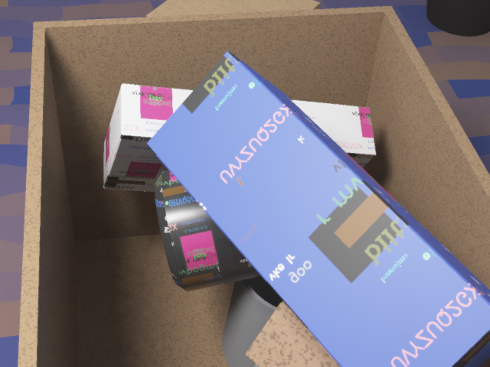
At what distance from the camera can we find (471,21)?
95.6cm

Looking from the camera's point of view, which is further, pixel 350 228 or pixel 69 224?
pixel 69 224

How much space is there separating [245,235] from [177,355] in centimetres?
24.3

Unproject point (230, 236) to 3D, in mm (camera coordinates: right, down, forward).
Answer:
(-7, 27, 401)

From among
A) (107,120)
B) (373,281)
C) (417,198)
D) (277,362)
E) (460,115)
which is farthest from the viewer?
(460,115)

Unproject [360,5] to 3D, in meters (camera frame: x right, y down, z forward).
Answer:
(0.149, -0.230, 1.017)

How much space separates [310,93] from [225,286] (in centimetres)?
17.6

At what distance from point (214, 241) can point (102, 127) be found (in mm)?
173

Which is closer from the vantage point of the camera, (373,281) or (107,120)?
(373,281)

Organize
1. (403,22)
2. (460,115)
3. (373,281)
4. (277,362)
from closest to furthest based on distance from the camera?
(373,281)
(277,362)
(460,115)
(403,22)

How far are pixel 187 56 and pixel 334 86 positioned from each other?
0.122 m

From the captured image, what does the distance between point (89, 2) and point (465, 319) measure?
764 millimetres

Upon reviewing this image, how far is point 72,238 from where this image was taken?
0.652 meters

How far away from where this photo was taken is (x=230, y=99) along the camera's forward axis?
418 mm

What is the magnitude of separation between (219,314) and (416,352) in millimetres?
308

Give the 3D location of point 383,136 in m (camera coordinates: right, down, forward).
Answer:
(0.106, -0.036, 0.605)

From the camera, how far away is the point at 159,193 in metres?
0.498

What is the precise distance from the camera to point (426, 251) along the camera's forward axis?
0.356m

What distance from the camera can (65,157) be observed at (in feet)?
2.046

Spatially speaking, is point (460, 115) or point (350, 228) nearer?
point (350, 228)

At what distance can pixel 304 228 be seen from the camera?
0.385 m

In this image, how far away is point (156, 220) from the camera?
690mm

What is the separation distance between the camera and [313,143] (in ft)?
1.284
